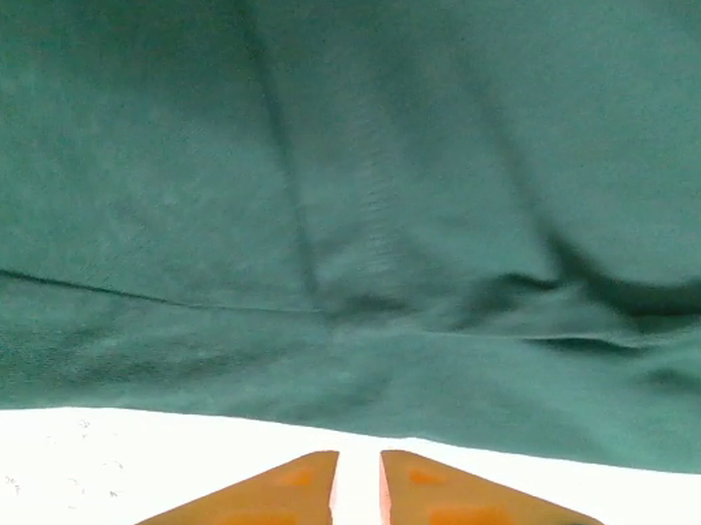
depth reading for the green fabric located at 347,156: 15.3 centimetres
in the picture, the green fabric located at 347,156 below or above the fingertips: Above
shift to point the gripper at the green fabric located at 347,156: Left 0.3 centimetres, then up 3.7 centimetres
